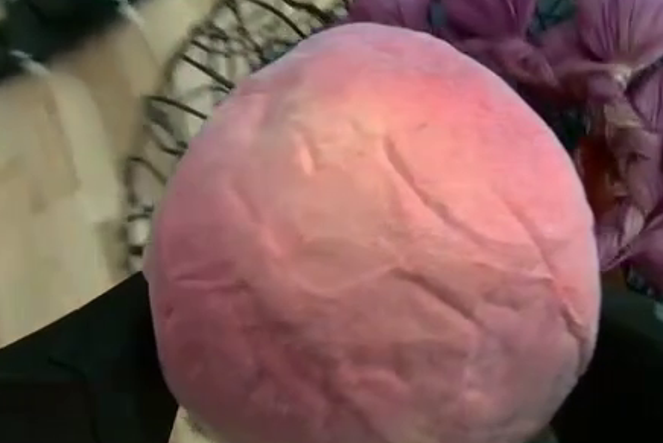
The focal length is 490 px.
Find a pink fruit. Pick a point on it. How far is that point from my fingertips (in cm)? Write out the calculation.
Where the fingertips would meet: pixel (355, 263), depth ≈ 10.9 cm
Pink fruit: pixel (374, 265), depth ≈ 6.3 cm
Forward = object depth - fingertip depth = 6.3 - 10.9 = -4.6 cm
Right of the fingertips ≈ -0.2 cm
Down from the fingertips ≈ -0.8 cm
Total distance = √(forward² + right² + down²) = √((-4.6)² + (-0.2)² + (-0.8)²) = 4.7 cm
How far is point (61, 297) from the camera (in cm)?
35.2
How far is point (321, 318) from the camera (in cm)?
6.3
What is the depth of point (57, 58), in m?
0.482
